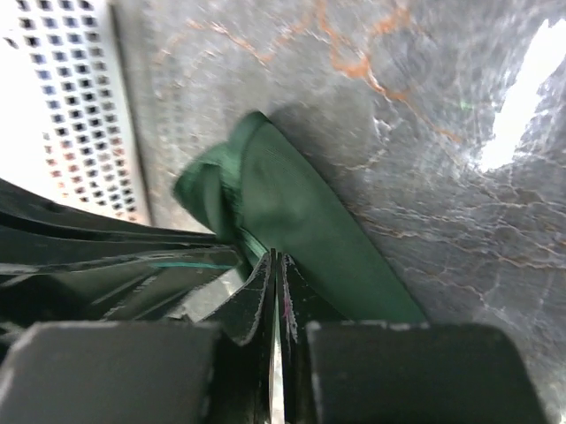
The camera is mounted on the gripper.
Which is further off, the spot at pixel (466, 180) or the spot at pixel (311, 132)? The spot at pixel (311, 132)
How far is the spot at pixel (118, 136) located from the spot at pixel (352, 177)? 0.253 metres
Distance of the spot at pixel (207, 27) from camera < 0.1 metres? No
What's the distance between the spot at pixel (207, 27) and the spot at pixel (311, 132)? 0.084 metres
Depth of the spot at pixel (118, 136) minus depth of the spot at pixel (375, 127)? 0.195 metres
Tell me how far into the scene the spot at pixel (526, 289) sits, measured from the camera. 0.087 metres
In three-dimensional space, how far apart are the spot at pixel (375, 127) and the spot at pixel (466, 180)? 0.032 metres
